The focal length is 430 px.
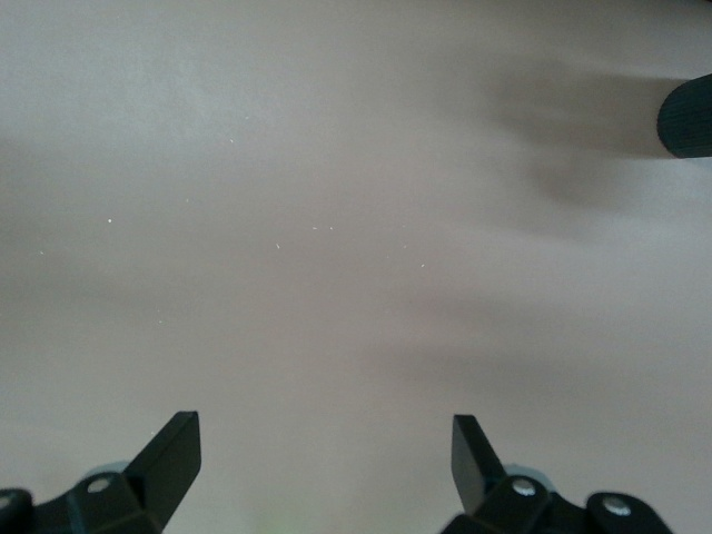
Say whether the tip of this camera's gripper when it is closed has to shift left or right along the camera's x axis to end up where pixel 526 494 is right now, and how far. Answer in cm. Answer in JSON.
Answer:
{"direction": "right", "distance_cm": 5.0}

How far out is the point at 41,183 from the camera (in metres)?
0.55

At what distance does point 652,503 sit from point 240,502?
63.1cm

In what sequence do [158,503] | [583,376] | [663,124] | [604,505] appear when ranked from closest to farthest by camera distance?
[604,505], [158,503], [663,124], [583,376]

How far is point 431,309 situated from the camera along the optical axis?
588 millimetres

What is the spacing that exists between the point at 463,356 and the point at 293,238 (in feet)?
0.94

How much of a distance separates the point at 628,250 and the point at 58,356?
31.36 inches

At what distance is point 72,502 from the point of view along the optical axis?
0.10 meters

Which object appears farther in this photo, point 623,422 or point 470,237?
point 623,422

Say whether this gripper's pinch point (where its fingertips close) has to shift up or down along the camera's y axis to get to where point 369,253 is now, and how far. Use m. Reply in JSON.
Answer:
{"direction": "up", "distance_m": 0.080}

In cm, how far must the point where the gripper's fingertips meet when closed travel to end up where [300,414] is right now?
48.4

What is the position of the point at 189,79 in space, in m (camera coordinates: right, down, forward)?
(-0.208, -0.232, 0.525)

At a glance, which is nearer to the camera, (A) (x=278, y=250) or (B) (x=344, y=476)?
(A) (x=278, y=250)

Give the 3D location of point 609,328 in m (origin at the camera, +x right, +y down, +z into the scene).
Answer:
(0.350, 0.084, 0.598)

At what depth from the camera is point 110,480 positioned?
0.369ft

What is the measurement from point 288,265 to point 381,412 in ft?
0.82

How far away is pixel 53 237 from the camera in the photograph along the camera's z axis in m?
0.56

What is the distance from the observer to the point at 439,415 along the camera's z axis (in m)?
0.62

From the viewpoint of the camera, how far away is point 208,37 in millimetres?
515

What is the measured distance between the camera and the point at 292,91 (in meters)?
0.53

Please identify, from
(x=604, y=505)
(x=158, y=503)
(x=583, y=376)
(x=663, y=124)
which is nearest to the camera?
(x=604, y=505)

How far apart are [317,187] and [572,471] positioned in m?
0.56

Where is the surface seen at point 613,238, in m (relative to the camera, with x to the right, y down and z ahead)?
(0.341, -0.040, 0.572)

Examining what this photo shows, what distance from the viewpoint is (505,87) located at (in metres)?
0.53

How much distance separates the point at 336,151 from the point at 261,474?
478mm

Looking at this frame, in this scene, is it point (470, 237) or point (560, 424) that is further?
point (560, 424)

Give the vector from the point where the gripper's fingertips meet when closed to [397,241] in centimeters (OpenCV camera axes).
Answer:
(6.2, -9.5, 40.5)
